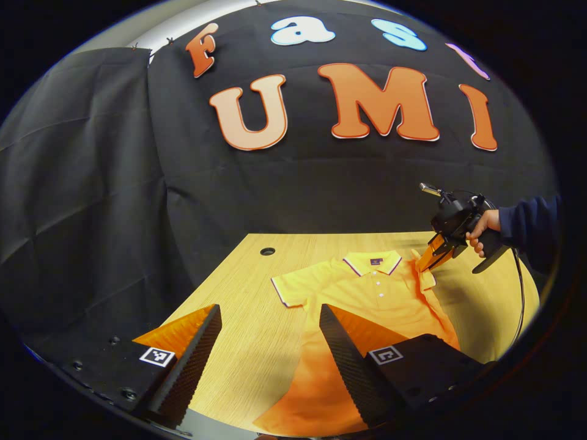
The depth of pixel (178,209) is 73.5cm.
From the lens, pixel (253,217) is about 79.6cm away.
Seen from the camera, pixel (411,336) lies at a depth of 26.3cm.
The straight-line distance between pixel (253,217) and pixel (178,209) is 33.2cm.
